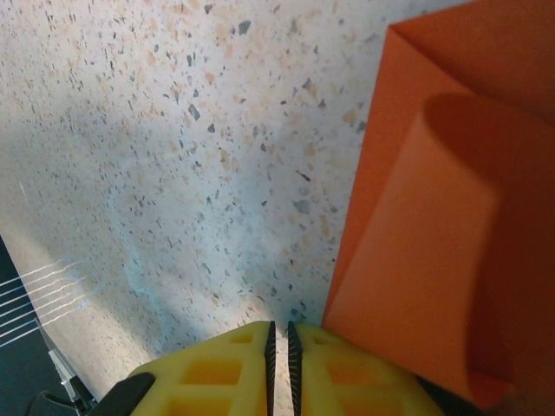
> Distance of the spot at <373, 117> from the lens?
5.7 cm
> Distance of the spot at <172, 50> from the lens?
8.7 cm
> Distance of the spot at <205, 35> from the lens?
7.7 cm
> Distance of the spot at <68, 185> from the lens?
19.2 cm
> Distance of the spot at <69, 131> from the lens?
16.0 cm
